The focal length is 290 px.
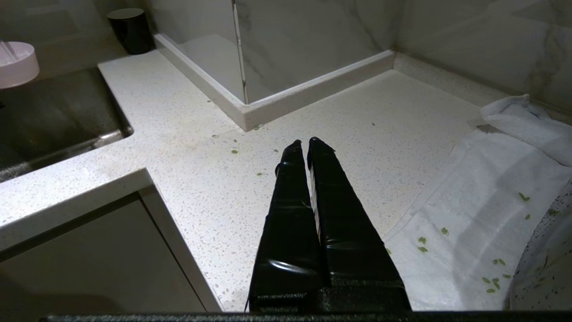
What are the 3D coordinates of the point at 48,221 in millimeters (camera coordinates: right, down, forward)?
(-346, 86, 417)

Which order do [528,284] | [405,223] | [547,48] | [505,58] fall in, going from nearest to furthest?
[528,284]
[405,223]
[547,48]
[505,58]

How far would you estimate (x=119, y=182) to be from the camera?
0.451 metres

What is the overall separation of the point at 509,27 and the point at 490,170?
272 millimetres

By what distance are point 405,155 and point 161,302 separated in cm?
66.6

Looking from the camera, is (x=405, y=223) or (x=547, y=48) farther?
(x=547, y=48)

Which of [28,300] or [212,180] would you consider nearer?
[212,180]

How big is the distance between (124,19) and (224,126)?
0.443 meters

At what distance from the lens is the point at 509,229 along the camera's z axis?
35.7cm

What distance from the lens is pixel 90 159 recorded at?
18.84 inches

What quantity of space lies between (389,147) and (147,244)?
1.641 ft

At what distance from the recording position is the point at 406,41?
25.86 inches

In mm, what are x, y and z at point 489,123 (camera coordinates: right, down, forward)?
(343, -65, 483)

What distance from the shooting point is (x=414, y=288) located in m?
0.310

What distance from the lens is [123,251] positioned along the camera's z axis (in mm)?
553

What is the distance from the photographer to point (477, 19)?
53.2 cm

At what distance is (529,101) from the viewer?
0.499 metres

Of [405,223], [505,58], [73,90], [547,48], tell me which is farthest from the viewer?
[73,90]

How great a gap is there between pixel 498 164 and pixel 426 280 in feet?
0.787

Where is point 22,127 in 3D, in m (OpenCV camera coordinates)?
(-0.680, -0.089, 0.740)

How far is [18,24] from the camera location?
2.364 feet

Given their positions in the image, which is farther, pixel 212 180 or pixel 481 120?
pixel 481 120

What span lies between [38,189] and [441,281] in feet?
1.846
